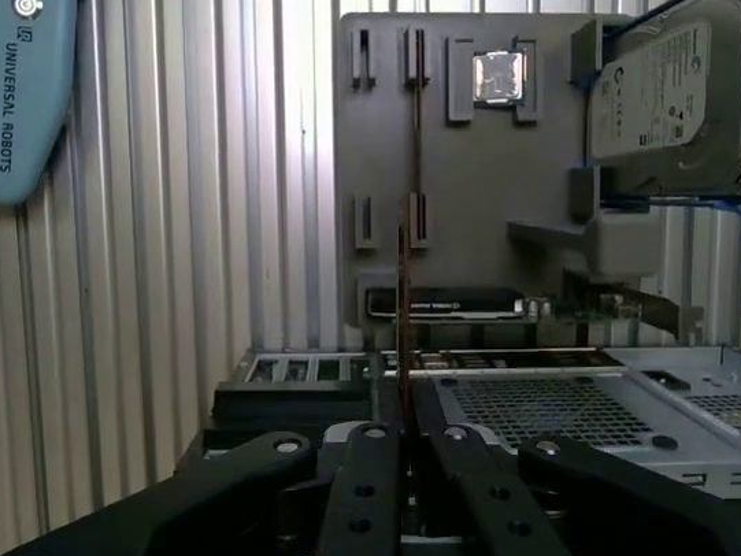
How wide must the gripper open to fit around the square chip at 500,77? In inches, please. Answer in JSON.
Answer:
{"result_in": 1.3}
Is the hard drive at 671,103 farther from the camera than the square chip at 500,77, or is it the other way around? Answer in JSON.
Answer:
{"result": "square chip"}
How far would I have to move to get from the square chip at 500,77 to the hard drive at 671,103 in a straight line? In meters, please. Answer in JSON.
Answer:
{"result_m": 0.114}
